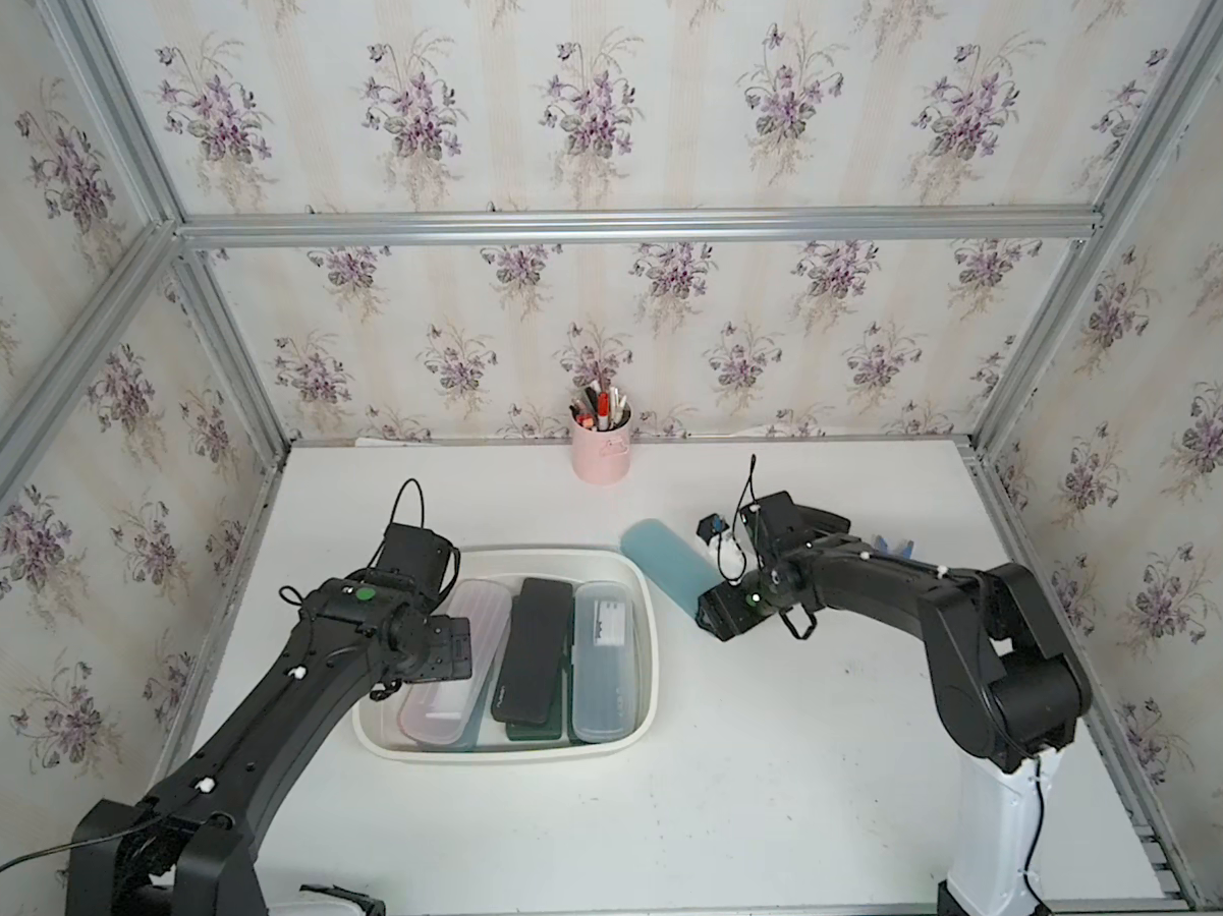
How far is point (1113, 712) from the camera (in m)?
0.986
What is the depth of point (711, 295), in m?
1.080
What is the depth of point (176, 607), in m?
0.994
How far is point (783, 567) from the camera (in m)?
0.776
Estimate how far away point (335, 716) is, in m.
0.538
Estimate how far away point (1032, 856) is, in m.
0.604
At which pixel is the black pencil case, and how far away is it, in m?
(537, 629), 0.955 m
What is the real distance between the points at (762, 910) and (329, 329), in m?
0.954
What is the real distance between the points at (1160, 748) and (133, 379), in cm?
133.6
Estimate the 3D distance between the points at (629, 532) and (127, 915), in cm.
77.1
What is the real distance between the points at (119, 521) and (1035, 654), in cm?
96.1
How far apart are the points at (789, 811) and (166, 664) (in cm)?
80.4
